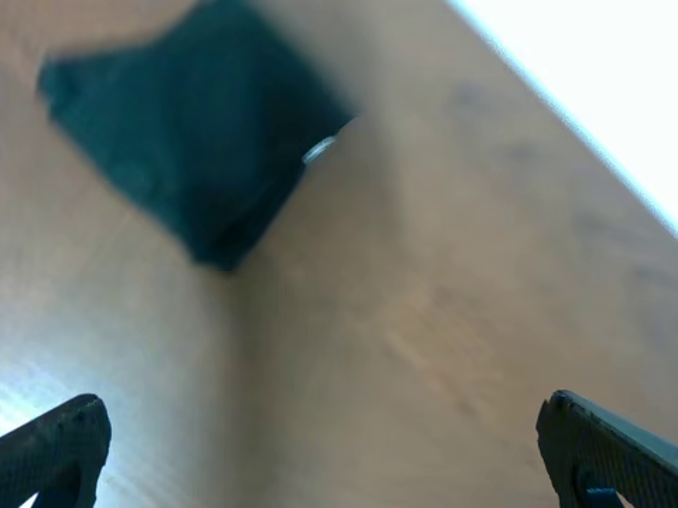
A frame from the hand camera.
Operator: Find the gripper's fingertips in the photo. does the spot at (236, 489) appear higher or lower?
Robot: lower
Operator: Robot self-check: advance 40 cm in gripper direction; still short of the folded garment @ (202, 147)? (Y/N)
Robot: N
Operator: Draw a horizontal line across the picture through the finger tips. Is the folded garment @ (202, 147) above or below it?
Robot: above
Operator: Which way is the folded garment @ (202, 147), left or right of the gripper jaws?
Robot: left
